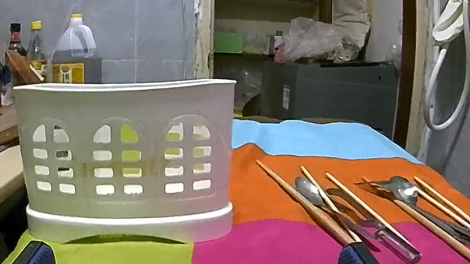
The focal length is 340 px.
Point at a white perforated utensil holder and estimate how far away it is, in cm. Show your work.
Pixel: (137, 159)
Opposite edges: (124, 83), (125, 233)
Span in the image = sqrt((125 - 124)**2 + (233 - 83)**2) = 150 px
True span ~ 11.6 cm
Distance = focal length * true span / span in the image = 340 * 11.6 / 150 = 26.3 cm
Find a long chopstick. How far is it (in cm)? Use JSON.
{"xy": [324, 222], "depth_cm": 29.3}
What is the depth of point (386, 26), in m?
1.342
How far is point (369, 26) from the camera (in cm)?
150.5
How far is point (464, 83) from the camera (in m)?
0.786
